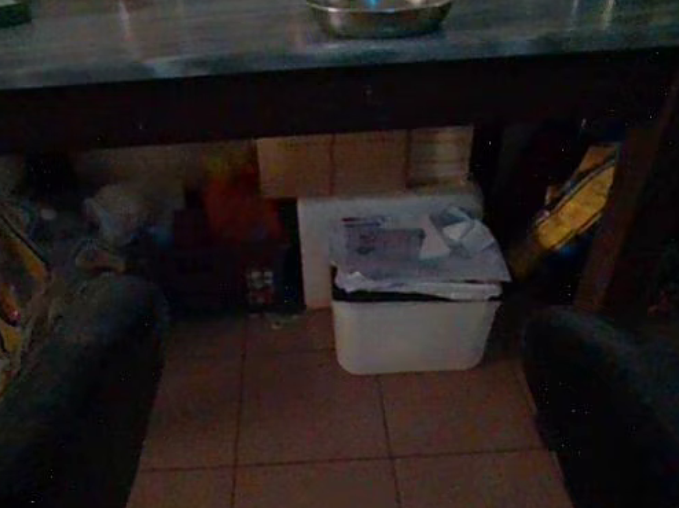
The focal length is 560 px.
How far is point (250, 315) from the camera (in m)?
1.280
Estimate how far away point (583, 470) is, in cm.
8.3
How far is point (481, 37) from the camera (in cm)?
50.9
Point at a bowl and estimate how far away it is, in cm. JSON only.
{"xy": [403, 15], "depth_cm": 49.3}
